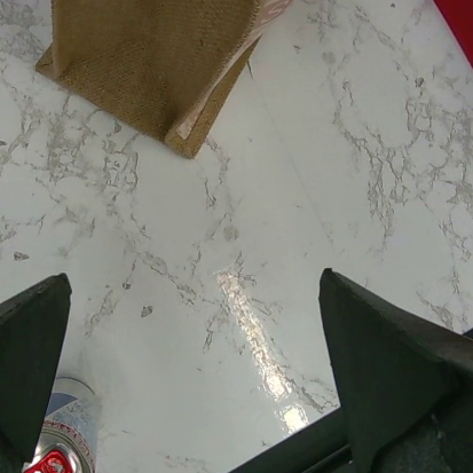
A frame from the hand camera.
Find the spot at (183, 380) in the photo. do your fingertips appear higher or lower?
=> Higher
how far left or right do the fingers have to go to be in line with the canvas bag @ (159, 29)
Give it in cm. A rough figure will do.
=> Left 2 centimetres
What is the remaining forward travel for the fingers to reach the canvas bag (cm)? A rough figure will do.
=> Around 20 centimetres
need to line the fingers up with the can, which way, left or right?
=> Left
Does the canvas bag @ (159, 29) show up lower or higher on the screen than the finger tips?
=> Higher
